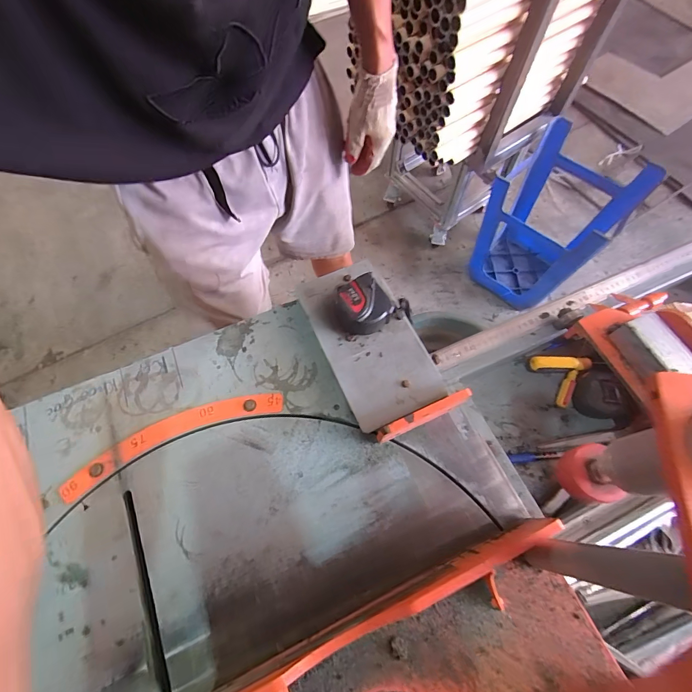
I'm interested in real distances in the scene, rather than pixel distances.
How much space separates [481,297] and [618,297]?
0.787 m

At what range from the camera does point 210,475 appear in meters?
0.410

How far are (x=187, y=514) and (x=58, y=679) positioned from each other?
0.525 ft

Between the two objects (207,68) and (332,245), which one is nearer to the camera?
(207,68)

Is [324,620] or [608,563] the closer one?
[608,563]

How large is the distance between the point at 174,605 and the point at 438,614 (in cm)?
25.1

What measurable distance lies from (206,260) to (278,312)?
0.179m

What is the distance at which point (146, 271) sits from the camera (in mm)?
1329

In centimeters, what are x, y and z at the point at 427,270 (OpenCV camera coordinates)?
(29.8, -27.8, 137.5)

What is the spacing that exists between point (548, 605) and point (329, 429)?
266mm

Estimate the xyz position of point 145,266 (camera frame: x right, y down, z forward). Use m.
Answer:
(-0.714, -0.283, 1.335)

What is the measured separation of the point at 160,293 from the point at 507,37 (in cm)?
120.4

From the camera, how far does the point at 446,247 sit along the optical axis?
1.548m

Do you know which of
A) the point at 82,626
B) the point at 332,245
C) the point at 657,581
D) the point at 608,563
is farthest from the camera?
the point at 332,245

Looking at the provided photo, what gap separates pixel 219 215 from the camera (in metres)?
0.560

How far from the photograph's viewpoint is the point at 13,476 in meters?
0.247

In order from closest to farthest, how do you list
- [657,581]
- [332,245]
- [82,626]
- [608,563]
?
[657,581] < [608,563] < [82,626] < [332,245]

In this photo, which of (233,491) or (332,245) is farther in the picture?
(332,245)

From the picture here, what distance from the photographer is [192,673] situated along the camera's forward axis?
13.28 inches

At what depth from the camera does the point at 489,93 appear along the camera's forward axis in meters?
0.898

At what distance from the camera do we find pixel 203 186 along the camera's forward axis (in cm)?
52.3

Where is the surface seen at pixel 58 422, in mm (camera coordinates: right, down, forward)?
(-329, 87, 428)

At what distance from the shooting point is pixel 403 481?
1.329 feet
